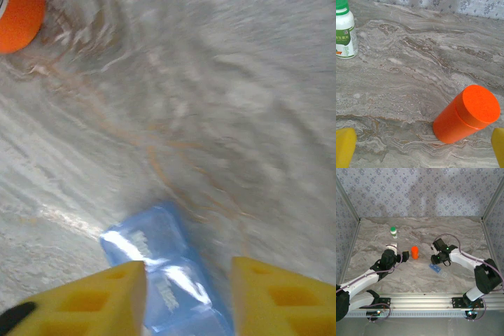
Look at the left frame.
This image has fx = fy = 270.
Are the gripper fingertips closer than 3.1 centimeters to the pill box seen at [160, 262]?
No.

